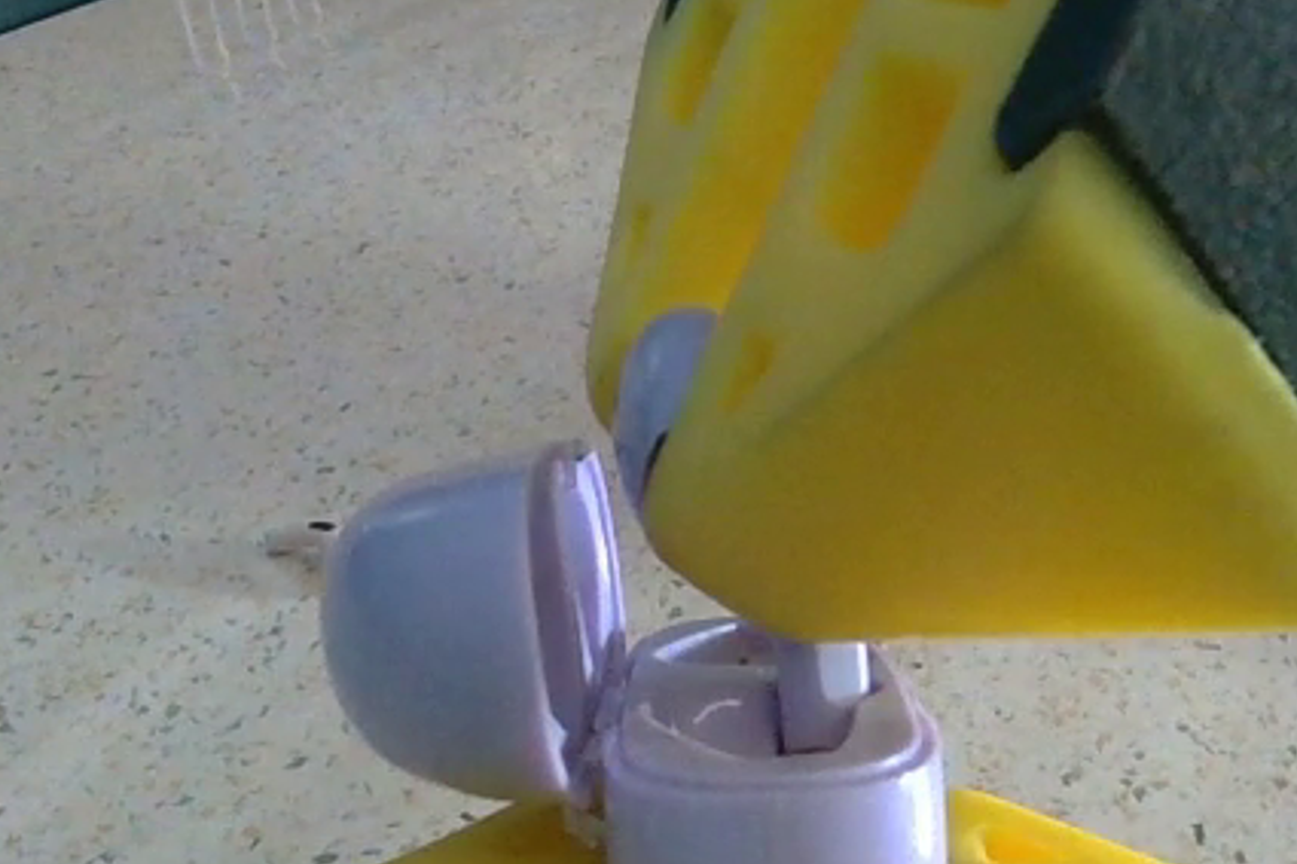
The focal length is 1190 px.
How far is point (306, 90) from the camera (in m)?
0.526
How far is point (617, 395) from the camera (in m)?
0.080
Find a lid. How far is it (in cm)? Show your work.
Location: (471, 615)
Endpoints: (451, 475), (502, 798)
Size in pixels = sqrt((502 - 451)^2 + (798 - 475)^2) = 327 px
Real size: about 1.8 cm
Distance from the camera = focal length * real size / size in pixels = 1190 * 1.8 / 327 = 6.6 cm
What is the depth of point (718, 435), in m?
0.065
